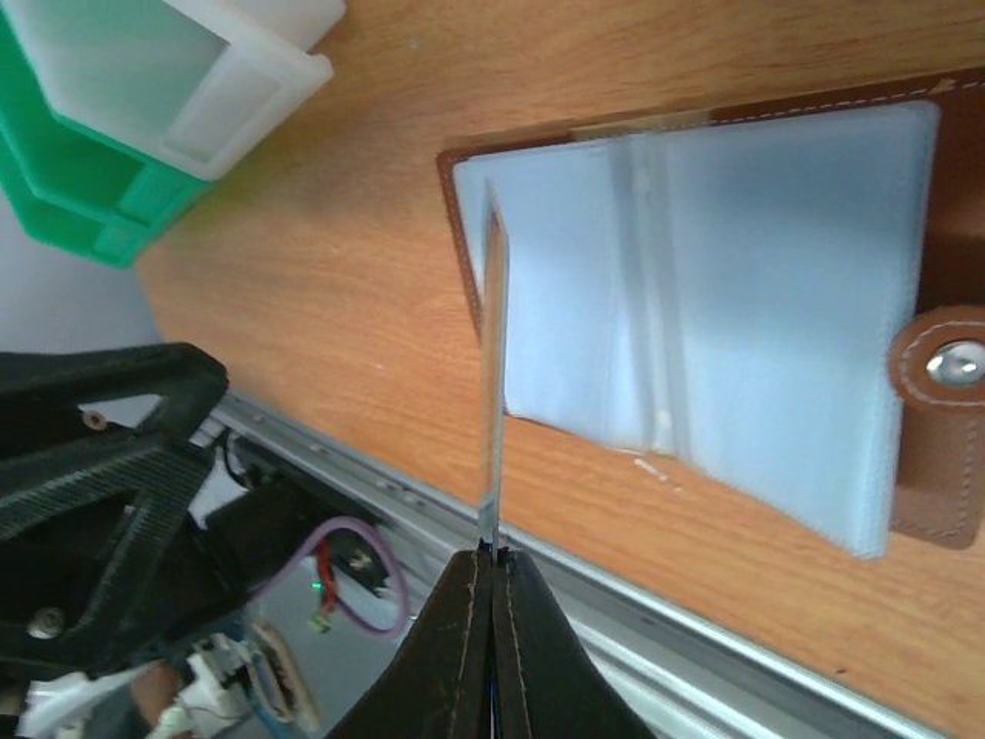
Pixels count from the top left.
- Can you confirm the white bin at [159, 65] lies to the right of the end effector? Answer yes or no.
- No
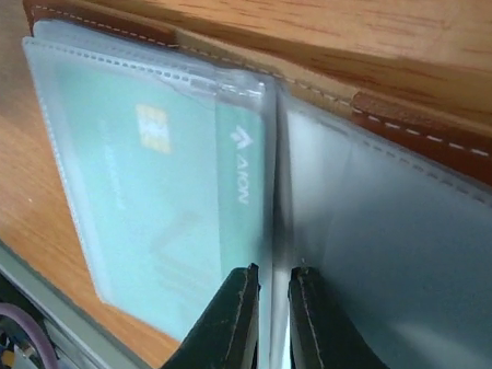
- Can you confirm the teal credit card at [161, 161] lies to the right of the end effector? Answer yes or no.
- No
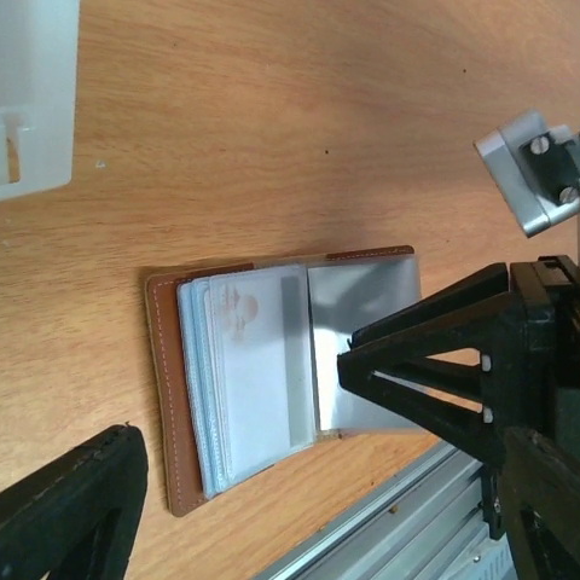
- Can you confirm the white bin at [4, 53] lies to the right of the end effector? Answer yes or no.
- No
